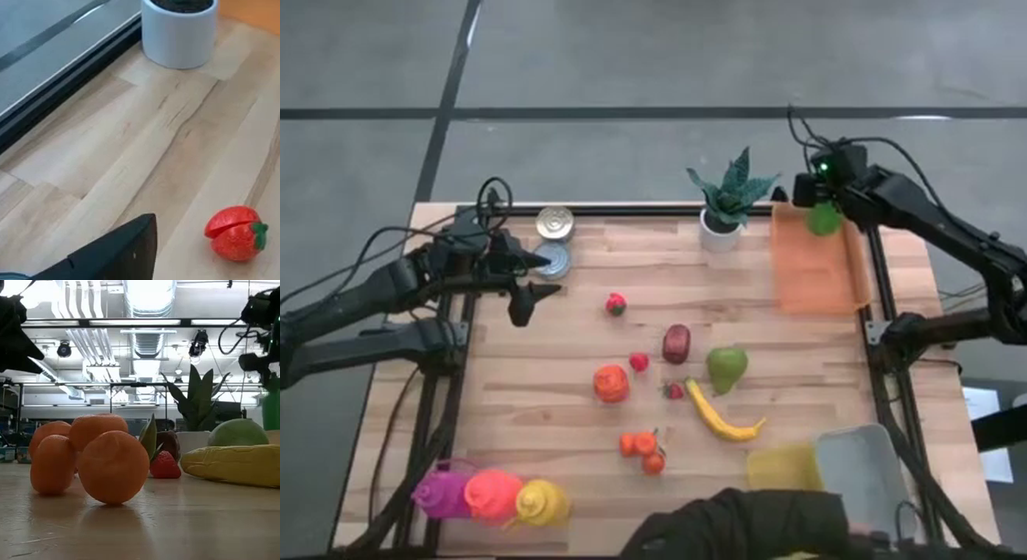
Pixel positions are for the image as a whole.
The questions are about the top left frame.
the strawberry located at (x=234, y=234) z-depth (centimeters): 27.1
point (x=16, y=32) distance to camera (centimeters): 206.9
point (x=81, y=186) depth (centimeters): 35.1
direct distance the strawberry located at (x=234, y=234)–point (x=16, y=32) (centimeters): 202.4
